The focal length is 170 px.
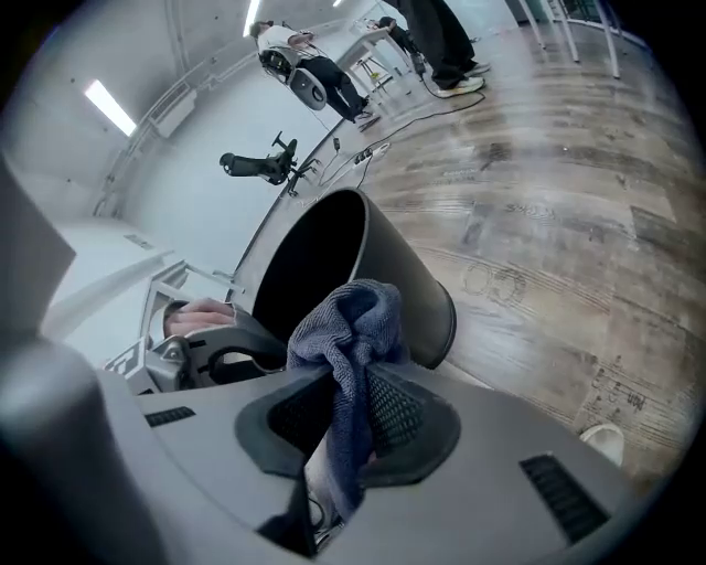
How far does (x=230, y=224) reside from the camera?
2.648 m

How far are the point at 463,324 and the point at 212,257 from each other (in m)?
3.757

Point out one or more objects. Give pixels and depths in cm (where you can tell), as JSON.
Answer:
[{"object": "blue-grey cloth", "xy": [356, 326], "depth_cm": 10.8}, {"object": "bin wall", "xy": [403, 276]}]

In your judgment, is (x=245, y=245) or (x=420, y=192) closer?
(x=420, y=192)

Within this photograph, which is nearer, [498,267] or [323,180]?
[498,267]

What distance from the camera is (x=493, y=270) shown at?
0.242 m

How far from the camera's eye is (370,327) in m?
0.108

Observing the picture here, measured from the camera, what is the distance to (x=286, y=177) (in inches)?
72.64

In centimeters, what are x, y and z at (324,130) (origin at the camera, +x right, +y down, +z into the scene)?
(-57.8, -332.5, 292.4)

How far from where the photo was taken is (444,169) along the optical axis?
0.416 meters

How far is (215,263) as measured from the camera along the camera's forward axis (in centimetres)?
270.8

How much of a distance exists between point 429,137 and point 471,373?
2.743ft

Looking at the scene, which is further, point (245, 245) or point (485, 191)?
point (245, 245)

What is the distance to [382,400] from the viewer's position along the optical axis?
0.266 ft

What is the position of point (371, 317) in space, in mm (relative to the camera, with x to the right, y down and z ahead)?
(13, 24, 109)

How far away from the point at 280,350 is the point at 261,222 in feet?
11.437

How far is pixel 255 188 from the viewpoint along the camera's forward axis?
2.666 metres

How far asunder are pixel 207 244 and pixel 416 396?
374.1cm
